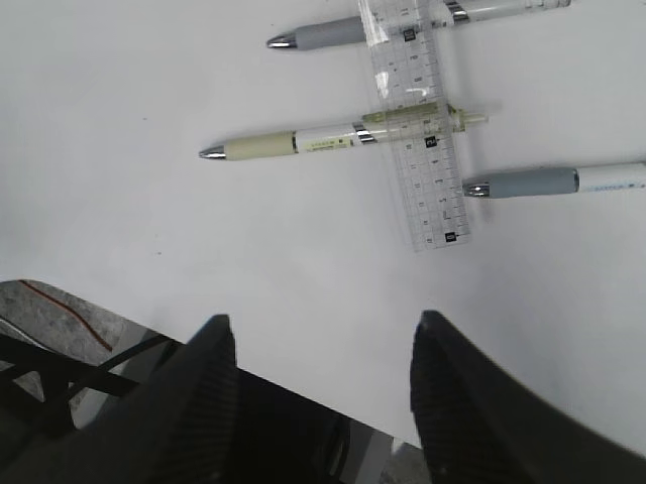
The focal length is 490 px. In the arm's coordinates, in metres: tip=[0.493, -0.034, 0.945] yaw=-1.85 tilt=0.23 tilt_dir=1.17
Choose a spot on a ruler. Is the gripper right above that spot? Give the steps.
Ruler: pixel (398, 27)
Where the gripper would land: (380, 160)
Error right in the image ≈ 0.006 m
Error up in the image ≈ 0.064 m
Image right, in the arm's axes = (cos(yaw), sin(yaw)) = (cos(-1.85), sin(-1.85)) = (-0.276, -0.961)
Image up, in the arm's axes = (-sin(yaw), cos(yaw)) = (0.961, -0.276)
Move = error right × image right + error up × image up = 0.006 × (-0.276, -0.961) + 0.064 × (0.961, -0.276) = (0.060, -0.023) m
Target = tip + move = (0.493, -0.034) + (0.060, -0.023) = (0.553, -0.057) m
Distance to move = √(0.060² + (-0.023)²) = 0.064 m
Lined up (within 0.02 m)? 0.064 ≥ 0.02, so no
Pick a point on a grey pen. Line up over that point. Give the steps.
Grey pen: pixel (629, 175)
Where the gripper would land: (380, 160)
Error right in the image ≈ 0.116 m
Error up in the image ≈ 0.001 m
Image right, in the arm's axes = (cos(yaw), sin(yaw)) = (cos(-1.85), sin(-1.85)) = (-0.276, -0.961)
Image up, in the arm's axes = (-sin(yaw), cos(yaw)) = (0.961, -0.276)
Move = error right × image right + error up × image up = 0.116 × (-0.276, -0.961) + 0.001 × (0.961, -0.276) = (-0.031, -0.112) m
Target = tip + move = (0.493, -0.034) + (-0.031, -0.112) = (0.462, -0.146) m
Distance to move = √((-0.031)² + (-0.112)²) = 0.116 m
Already lined up (within 0.02 m)? 0.116 ≥ 0.02, so no
